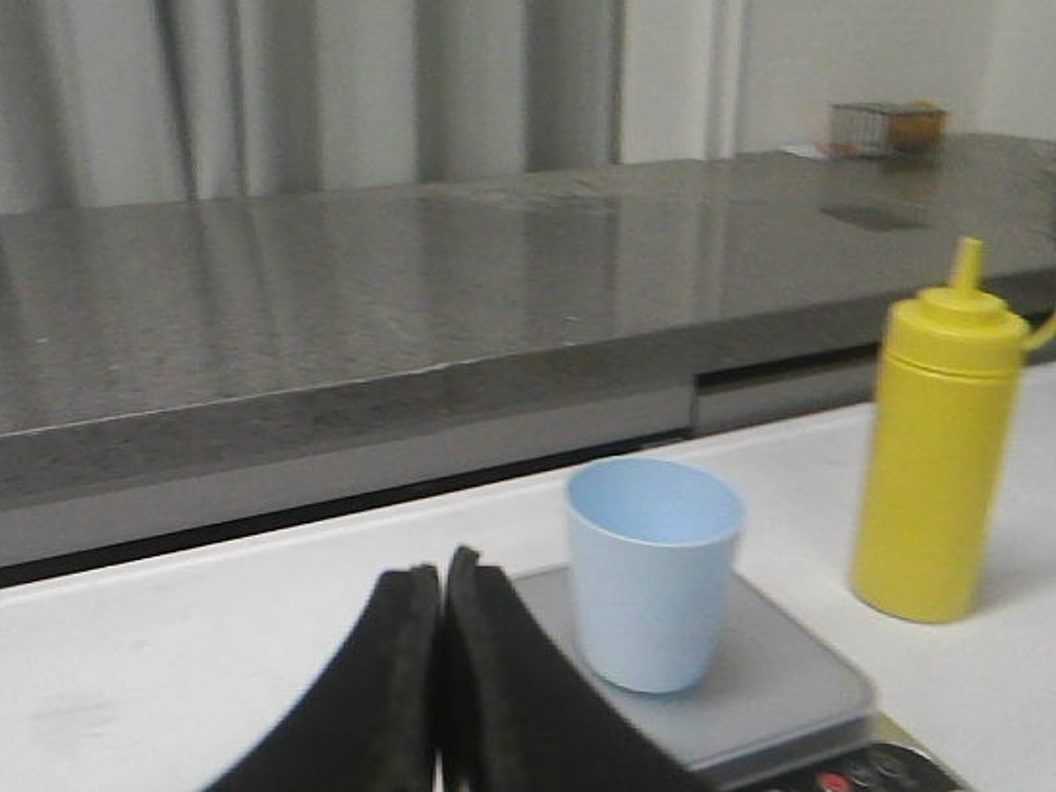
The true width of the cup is six centimetres.
